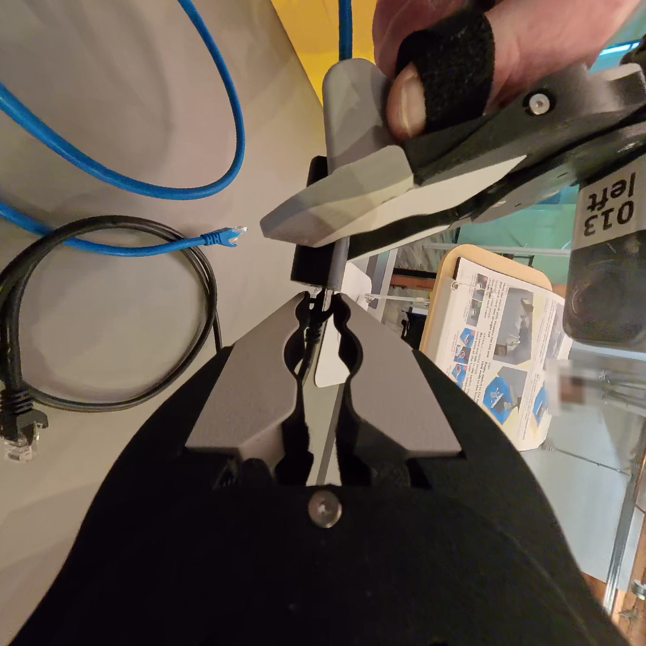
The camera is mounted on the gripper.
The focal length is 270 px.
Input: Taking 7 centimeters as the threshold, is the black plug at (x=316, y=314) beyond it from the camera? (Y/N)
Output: Y
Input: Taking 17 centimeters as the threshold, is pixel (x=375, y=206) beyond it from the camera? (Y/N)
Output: N
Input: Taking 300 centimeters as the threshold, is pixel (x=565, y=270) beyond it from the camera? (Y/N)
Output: Y
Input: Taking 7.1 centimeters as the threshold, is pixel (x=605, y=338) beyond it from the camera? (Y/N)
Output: Y
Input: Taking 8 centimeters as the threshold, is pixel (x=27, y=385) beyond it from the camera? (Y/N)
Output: Y
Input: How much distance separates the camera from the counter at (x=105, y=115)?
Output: ~16.0 centimeters
